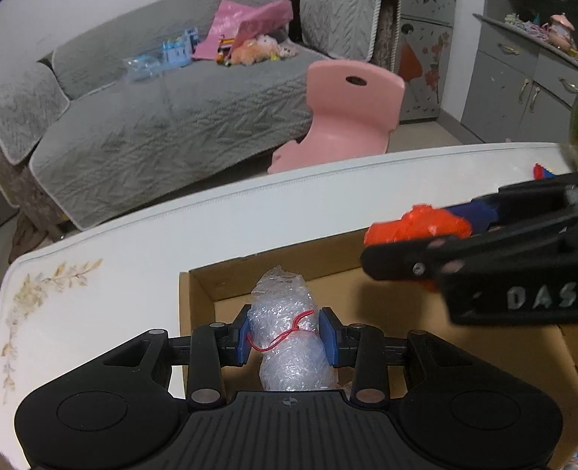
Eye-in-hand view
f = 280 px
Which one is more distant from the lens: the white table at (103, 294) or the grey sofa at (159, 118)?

the grey sofa

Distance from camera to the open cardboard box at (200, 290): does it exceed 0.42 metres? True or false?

false

